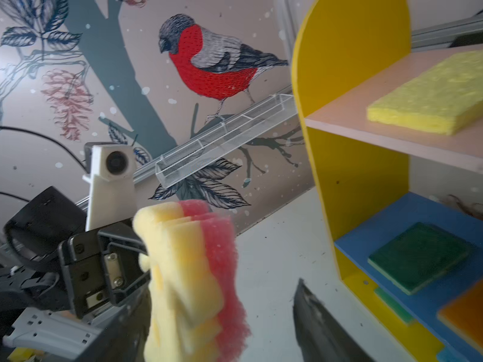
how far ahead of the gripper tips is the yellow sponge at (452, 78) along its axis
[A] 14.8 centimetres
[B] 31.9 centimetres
A
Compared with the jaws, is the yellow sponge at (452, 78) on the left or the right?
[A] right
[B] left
A
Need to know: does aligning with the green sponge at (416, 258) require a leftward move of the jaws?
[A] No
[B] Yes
A
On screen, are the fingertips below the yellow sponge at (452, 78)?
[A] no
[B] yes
B
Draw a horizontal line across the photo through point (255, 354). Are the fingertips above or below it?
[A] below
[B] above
B
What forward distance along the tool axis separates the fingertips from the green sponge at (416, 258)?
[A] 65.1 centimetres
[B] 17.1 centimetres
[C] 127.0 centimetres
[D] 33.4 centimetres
B
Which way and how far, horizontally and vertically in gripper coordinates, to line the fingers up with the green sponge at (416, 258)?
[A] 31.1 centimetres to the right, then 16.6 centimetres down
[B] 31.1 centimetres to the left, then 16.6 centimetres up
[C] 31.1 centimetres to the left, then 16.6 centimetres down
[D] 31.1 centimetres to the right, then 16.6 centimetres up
A
